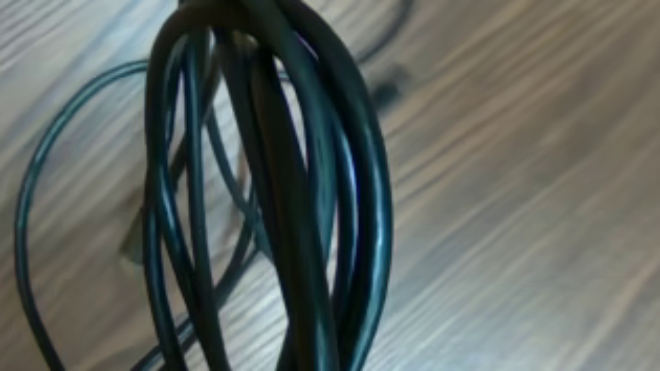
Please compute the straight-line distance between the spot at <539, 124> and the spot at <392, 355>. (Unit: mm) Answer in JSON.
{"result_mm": 144}
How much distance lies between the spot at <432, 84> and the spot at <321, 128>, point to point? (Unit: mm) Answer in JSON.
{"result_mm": 258}
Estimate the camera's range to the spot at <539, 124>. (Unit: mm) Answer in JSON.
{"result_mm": 361}
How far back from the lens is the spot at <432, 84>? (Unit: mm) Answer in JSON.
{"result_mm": 346}
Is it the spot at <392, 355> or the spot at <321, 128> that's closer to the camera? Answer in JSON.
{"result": "spot at <321, 128>"}
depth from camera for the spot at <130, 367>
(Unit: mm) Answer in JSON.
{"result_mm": 314}
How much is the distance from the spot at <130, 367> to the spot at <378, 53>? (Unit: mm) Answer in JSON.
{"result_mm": 191}
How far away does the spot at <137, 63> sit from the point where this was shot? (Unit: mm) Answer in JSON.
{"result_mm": 310}
